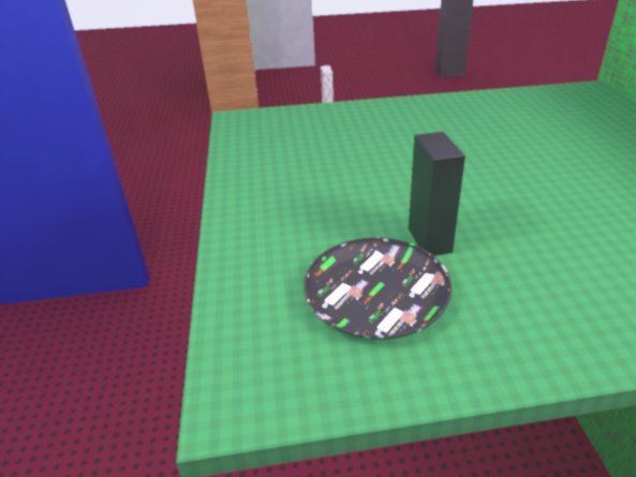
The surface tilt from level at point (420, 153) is 89 deg.
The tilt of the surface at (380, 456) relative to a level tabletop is 0 deg.
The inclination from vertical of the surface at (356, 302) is 90 deg.
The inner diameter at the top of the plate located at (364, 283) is 0.16m.
